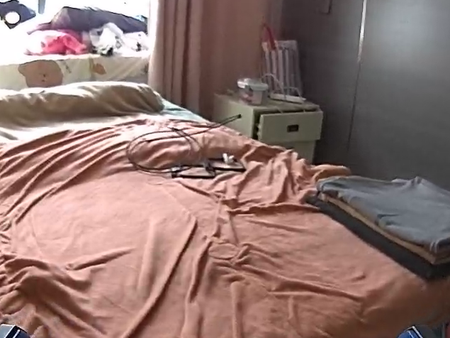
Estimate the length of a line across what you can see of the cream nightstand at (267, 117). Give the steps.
True span ~ 54.5 cm
Edges: (215, 100), (320, 135)
Span in pixels = sqrt((320 - 215)**2 + (135 - 100)**2) = 111 px
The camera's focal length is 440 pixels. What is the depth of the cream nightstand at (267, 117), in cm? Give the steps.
Distance = focal length * true span / span in pixels = 440 * 54.5 / 111 = 216.0 cm
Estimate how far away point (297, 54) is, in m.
2.155
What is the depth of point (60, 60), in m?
1.847
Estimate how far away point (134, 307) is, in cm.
54.9
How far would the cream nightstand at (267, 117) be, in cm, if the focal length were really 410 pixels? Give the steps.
Distance = focal length * true span / span in pixels = 410 * 54.5 / 111 = 201.3 cm
